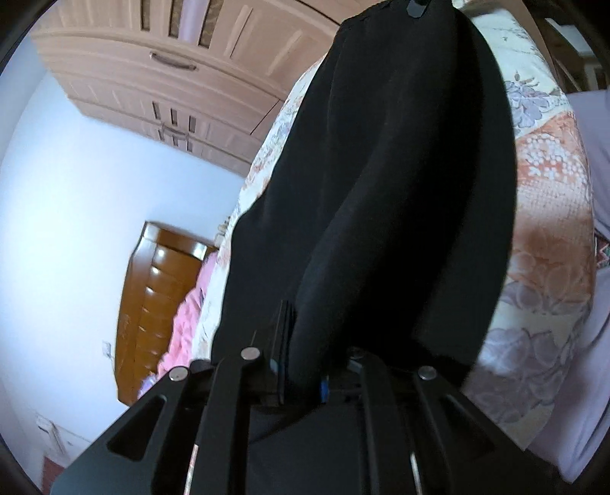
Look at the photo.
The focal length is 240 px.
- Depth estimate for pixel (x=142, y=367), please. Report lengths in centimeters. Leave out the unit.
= 145.6
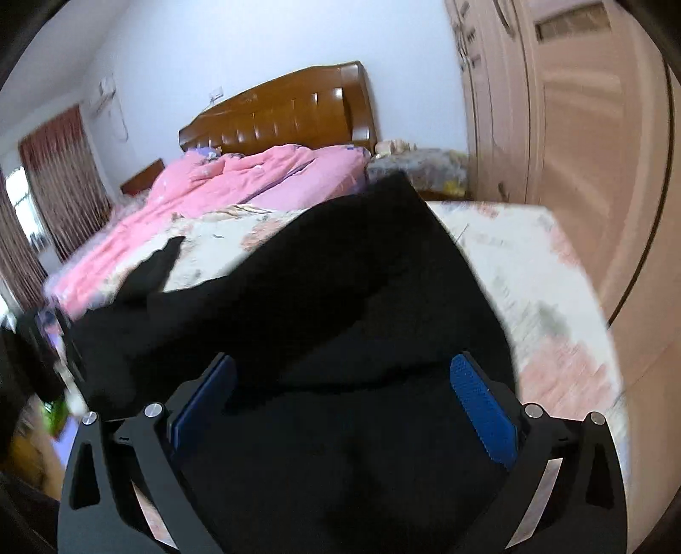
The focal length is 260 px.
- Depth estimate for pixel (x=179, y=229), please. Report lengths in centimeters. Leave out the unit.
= 69.8
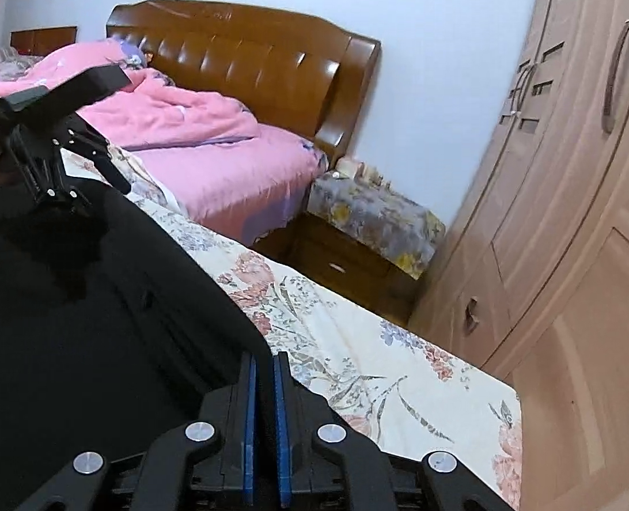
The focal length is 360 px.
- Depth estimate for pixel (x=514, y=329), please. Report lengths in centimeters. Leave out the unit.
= 48.4
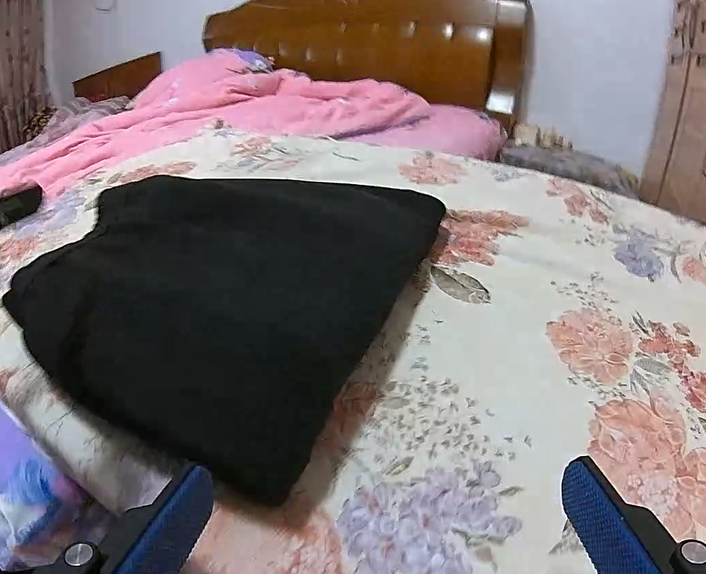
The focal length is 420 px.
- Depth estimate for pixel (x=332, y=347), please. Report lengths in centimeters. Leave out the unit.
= 20.2
